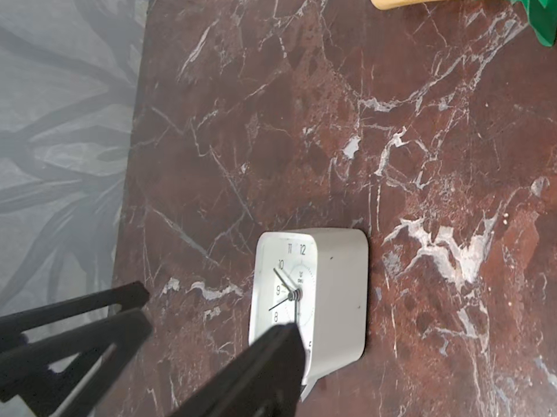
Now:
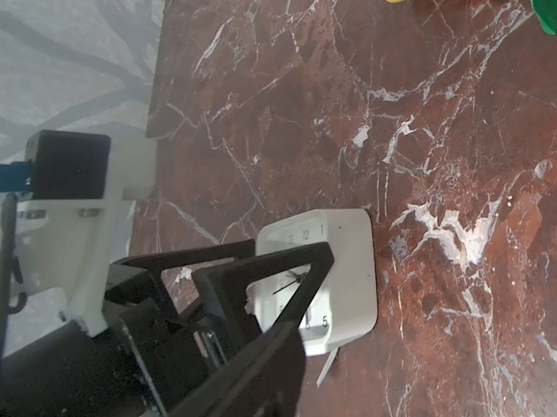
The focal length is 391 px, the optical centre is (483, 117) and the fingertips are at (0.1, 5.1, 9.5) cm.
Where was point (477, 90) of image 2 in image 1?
[472, 102]
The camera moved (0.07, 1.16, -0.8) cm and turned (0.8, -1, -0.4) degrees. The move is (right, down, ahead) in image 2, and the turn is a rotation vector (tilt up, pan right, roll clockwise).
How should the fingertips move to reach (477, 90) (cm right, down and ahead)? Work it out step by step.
Same point in image 1: (472, 102)
Lens distortion: small
Corrected for the turn = (472, 102) rotated by (-0.8, 1, 0.4) degrees = (479, 107)
Shift in y = 107 − 90 = 17 px
Pixels from centre = 107 − 117 = -10 px
Depth = (focal length × move down − pixels from centre × move ahead) / shift = (391 × 1.16 − (-10) × (-0.8)) / 17 = (453.56 − 8) / 17 = 445.56 / 17 = 26.2 cm
Right of the camera = (x − centre x) × depth / focal length = (477 − 483) × 26.2 / 391 = -0.4 cm
Down from the camera = (y − centre y) × depth / focal length = (90 − 117) × 26.2 / 391 = -1.8 cm
From the fingertips = (right, down, depth) − fingertips = (-0.4, -1.8, 26.2) − (0.1, 5.1, 9.5) = (-0.5, -6.9, 16.7) cm
Would closing now pinch that exact spot? no
